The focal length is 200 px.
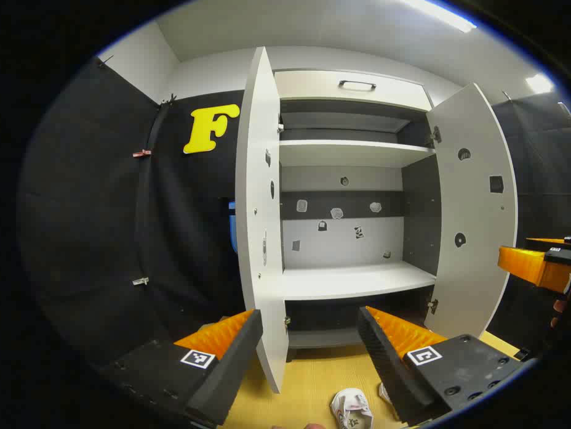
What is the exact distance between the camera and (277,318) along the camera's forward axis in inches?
14.10

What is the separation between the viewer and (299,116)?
0.59 m

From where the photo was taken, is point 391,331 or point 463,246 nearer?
point 391,331

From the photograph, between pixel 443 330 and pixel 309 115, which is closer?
pixel 443 330

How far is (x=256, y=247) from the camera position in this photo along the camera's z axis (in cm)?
25.6

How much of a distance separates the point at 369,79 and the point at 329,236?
2.161 feet

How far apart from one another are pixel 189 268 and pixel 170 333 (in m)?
0.53

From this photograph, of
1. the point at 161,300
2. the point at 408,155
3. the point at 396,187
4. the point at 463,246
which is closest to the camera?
the point at 463,246

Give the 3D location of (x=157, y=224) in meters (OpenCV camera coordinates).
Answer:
(-0.661, 0.050, 0.859)

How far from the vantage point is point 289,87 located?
18.56 inches

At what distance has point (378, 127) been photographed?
633 mm

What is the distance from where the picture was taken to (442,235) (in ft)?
1.37

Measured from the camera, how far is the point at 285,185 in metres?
0.74

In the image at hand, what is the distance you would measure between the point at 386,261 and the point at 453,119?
638 mm

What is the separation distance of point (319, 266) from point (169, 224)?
745 mm

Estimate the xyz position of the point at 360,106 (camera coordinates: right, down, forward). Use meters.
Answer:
(0.216, -0.377, 0.483)

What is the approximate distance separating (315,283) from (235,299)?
1.734ft

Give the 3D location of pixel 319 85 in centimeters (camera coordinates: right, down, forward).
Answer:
(8.7, -43.5, 46.2)

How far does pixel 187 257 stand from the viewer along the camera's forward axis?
0.86 metres

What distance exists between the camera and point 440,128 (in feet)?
1.23

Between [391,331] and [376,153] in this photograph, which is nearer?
[391,331]

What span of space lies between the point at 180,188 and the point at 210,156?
9.01 inches

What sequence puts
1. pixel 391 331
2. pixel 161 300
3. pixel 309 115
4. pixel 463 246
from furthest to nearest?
pixel 161 300 > pixel 309 115 > pixel 463 246 > pixel 391 331
